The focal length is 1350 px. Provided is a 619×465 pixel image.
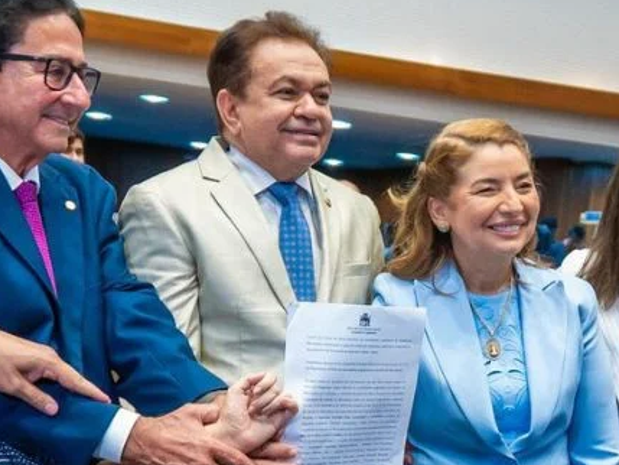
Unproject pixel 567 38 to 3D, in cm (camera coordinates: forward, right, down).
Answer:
(1008, 194, -146)

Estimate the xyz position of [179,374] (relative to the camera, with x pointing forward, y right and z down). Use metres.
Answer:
(2.30, -0.22, 0.24)

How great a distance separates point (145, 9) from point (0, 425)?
6959 millimetres

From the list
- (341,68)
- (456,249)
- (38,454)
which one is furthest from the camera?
(341,68)

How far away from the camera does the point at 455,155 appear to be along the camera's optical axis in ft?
8.29

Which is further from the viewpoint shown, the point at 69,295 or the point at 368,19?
the point at 368,19

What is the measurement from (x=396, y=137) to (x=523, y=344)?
8853 millimetres

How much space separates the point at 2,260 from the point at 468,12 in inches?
312

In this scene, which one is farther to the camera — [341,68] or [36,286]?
[341,68]

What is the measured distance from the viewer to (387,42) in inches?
377

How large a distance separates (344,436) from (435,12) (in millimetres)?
7708

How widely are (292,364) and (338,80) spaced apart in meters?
7.35

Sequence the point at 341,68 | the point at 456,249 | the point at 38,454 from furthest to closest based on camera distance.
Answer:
the point at 341,68 > the point at 456,249 > the point at 38,454

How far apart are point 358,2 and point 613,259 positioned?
273 inches

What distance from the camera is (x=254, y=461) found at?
85.6 inches

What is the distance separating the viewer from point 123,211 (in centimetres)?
257

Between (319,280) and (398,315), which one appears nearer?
(398,315)

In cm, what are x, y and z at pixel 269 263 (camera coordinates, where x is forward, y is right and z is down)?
(251, -7, 6)

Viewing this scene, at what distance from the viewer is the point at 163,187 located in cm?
253

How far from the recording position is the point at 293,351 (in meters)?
2.15

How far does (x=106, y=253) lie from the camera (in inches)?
94.9

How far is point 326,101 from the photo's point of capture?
2.71m

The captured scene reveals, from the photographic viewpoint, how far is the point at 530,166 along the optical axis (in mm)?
2554
